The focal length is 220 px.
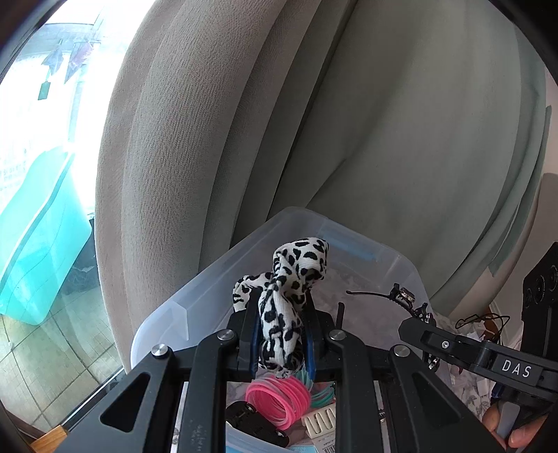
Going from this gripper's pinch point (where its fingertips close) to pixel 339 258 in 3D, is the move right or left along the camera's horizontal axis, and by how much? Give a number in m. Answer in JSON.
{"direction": "right", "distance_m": 0.087}

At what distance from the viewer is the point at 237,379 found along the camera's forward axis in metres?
0.065

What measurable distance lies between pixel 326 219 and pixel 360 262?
0.079m

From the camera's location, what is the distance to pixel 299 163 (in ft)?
1.294

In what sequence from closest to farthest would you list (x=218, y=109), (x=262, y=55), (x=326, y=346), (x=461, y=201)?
(x=326, y=346) → (x=218, y=109) → (x=262, y=55) → (x=461, y=201)

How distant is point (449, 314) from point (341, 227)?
1.663 feet

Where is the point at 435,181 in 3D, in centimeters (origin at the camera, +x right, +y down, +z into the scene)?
(31.1, -11.6, 33.3)

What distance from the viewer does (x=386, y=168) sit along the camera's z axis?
0.343 metres

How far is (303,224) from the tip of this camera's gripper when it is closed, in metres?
0.179

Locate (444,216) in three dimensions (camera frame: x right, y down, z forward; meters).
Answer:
(0.338, -0.049, 0.342)

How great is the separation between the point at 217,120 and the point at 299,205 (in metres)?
0.295

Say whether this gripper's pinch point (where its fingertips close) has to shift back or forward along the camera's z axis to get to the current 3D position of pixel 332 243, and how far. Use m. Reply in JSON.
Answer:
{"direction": "forward", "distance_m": 0.165}

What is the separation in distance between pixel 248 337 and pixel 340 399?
4.2 centimetres

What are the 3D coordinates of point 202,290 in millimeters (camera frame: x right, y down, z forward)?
(-66, 44, 176)

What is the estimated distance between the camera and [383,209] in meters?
0.384

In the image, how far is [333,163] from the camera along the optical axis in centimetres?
37.8

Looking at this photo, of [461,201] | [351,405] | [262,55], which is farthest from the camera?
[461,201]

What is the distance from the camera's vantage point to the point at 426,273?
1.309 ft

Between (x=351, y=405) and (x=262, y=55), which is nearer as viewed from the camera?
(x=351, y=405)

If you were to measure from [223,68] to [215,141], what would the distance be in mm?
68

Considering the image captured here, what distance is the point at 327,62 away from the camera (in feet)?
0.934

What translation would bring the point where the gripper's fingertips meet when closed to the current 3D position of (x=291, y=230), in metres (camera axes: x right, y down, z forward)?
(0.017, -0.048, 0.169)

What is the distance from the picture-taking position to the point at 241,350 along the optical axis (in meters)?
0.071

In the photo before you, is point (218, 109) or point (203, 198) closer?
point (218, 109)

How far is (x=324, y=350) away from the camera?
2.86 inches

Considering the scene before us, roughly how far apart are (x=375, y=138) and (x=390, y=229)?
7.33 inches

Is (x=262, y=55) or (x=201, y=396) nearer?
(x=201, y=396)
